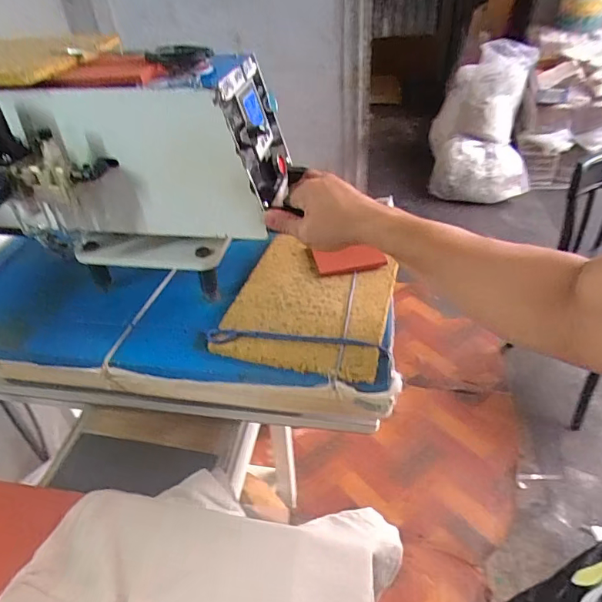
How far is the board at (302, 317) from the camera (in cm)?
55.4
